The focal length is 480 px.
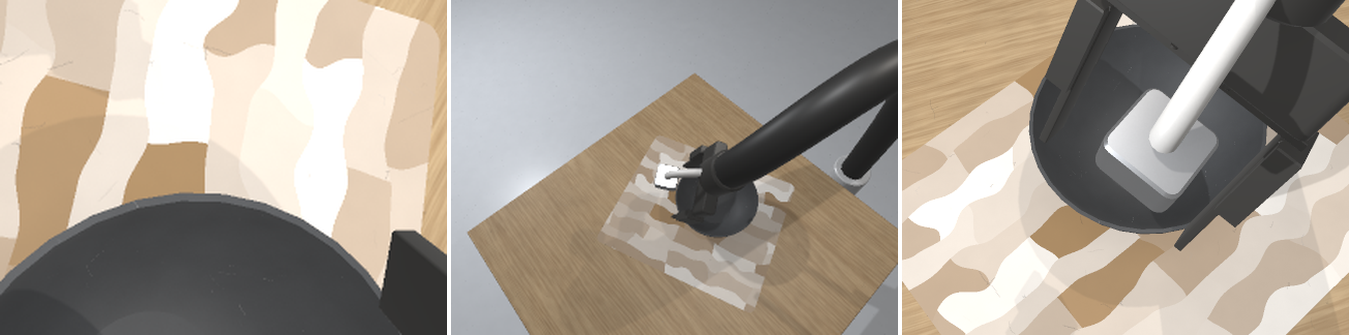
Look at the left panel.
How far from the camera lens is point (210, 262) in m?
0.23

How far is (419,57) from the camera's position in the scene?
31.7 centimetres

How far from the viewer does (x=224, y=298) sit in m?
0.24

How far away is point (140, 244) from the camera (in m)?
0.21

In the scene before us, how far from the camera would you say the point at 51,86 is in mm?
223

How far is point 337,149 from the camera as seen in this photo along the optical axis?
288 mm

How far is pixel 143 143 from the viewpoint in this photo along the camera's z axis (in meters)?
0.24
